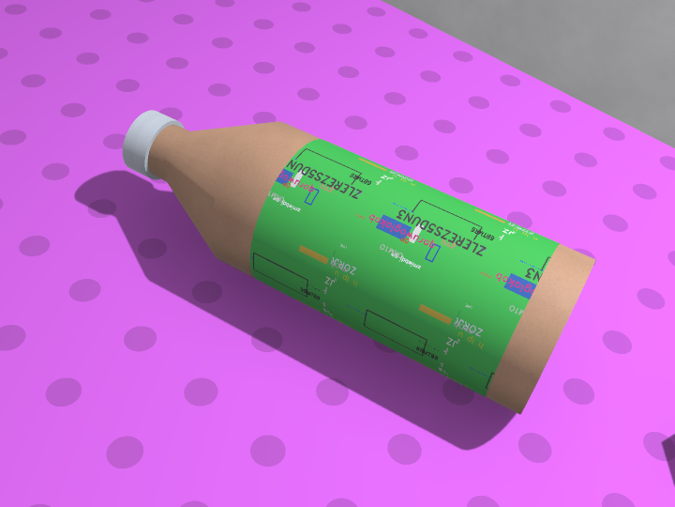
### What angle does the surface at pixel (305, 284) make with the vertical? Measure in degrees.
1 degree.

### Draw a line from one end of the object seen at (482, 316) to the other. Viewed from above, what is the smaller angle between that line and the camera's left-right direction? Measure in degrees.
30 degrees.

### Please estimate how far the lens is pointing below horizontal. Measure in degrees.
45 degrees.

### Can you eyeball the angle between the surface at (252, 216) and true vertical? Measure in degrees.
31 degrees.

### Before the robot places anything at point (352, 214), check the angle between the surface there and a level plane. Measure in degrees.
28 degrees.

